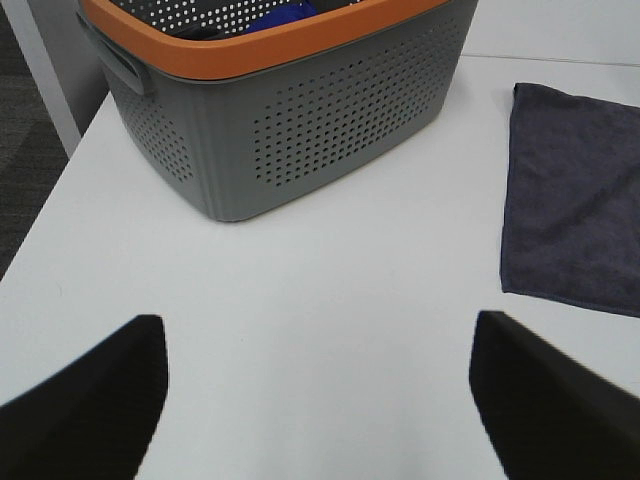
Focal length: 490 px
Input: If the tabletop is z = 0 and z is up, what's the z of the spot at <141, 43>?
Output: approx. 0.185 meters
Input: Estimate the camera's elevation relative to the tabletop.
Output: approx. 0.361 meters
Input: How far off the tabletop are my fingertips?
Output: approx. 0.250 meters
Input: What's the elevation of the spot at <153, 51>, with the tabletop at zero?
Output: approx. 0.185 meters
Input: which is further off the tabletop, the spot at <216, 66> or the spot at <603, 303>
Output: the spot at <216, 66>
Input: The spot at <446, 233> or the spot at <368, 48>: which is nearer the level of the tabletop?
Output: the spot at <446, 233>
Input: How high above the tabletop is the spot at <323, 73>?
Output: approx. 0.145 meters
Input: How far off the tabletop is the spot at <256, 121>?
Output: approx. 0.121 meters
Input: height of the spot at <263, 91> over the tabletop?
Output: approx. 0.149 meters
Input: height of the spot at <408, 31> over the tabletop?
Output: approx. 0.152 meters
